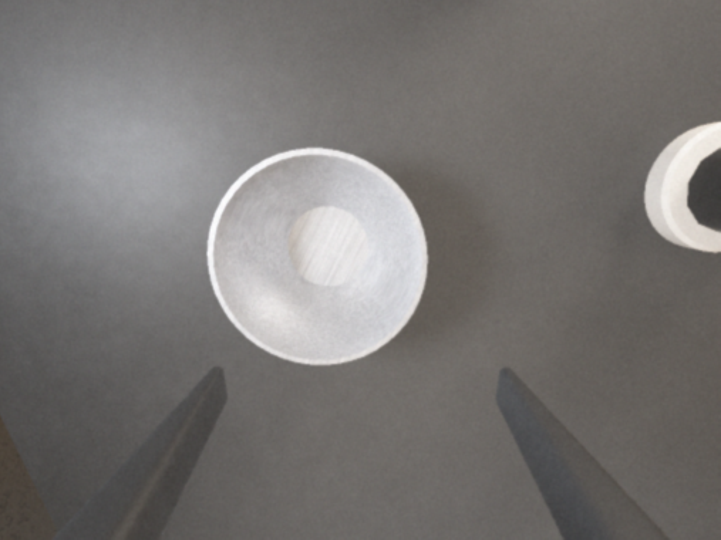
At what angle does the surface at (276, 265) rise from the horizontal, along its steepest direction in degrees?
47°
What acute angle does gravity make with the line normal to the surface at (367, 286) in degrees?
48°
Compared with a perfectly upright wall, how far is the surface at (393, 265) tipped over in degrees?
36°
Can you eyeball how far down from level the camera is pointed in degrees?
77°
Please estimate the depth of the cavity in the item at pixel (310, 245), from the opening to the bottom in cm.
6.2 centimetres
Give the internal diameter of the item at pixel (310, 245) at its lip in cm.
13.1 centimetres
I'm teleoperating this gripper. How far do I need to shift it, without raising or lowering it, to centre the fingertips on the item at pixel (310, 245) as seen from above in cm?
3.9 centimetres
